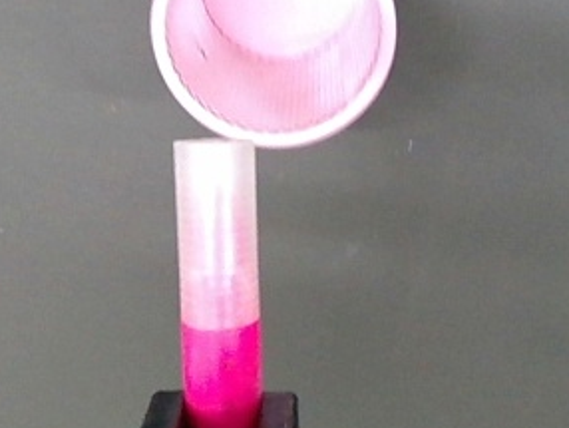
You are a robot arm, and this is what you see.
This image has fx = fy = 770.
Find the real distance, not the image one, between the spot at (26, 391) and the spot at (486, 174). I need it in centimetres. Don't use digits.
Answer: thirty-two centimetres
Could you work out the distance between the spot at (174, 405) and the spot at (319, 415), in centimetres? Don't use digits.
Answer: thirty-six centimetres
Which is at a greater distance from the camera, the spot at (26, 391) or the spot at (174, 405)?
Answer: the spot at (26, 391)
